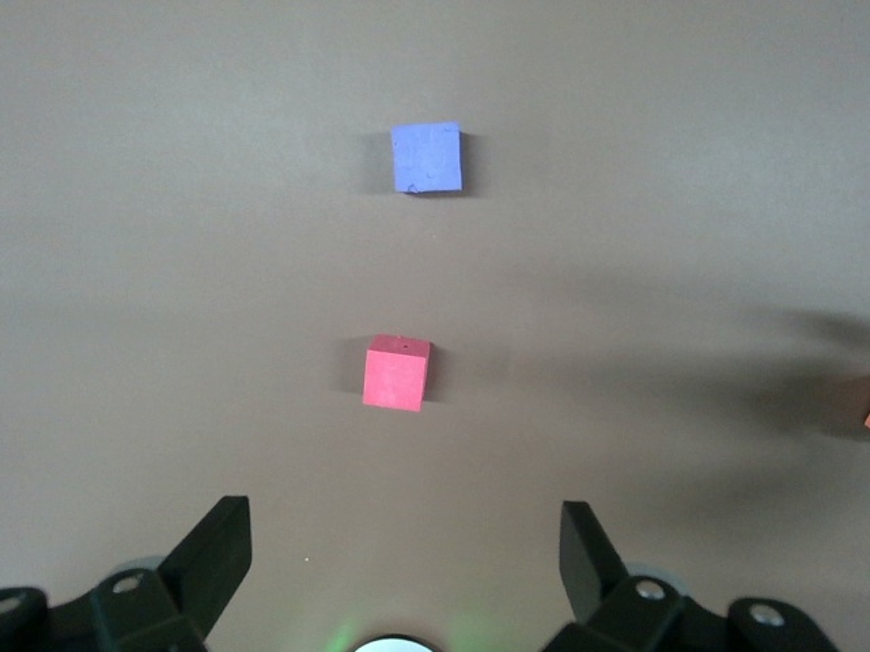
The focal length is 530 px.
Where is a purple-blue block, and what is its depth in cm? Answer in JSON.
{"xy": [427, 166], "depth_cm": 48.1}
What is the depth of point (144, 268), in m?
0.58
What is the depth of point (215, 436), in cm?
62.3
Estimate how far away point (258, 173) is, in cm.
54.6
